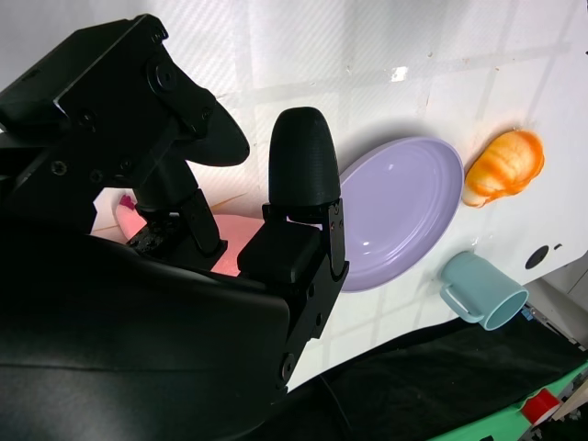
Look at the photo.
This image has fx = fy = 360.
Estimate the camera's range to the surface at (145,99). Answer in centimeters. 8.0
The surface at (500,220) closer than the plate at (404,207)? no
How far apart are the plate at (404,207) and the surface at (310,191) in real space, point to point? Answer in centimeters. 31.7
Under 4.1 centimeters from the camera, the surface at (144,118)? no
